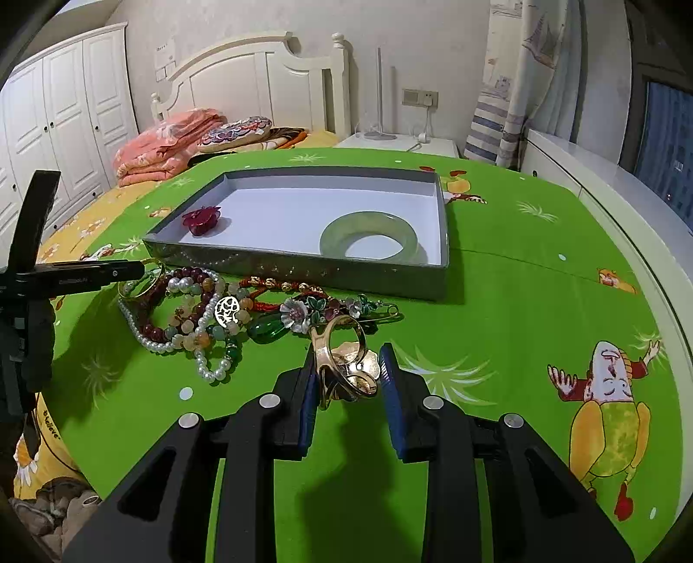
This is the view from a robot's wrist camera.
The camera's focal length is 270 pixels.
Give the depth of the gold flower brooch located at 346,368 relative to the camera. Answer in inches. ~4.3 inches
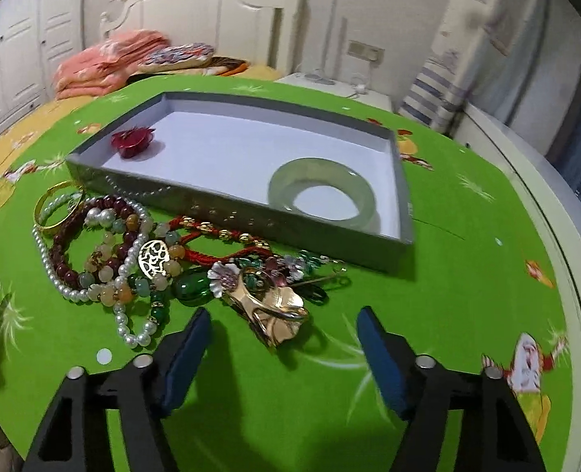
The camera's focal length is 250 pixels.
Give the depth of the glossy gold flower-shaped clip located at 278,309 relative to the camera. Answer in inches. ~4.5 inches
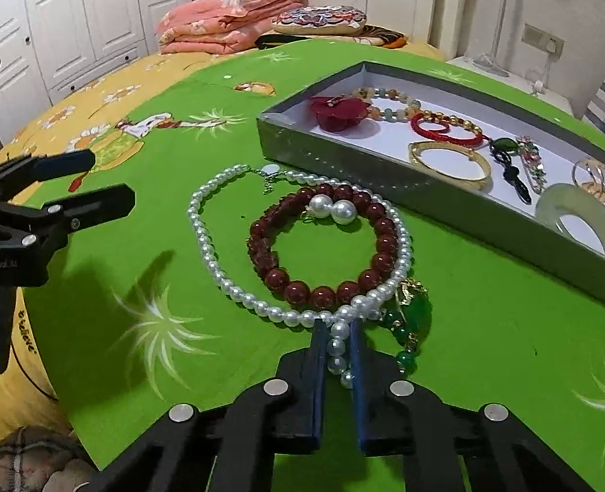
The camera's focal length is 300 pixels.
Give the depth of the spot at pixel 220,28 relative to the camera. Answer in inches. ~41.0 inches
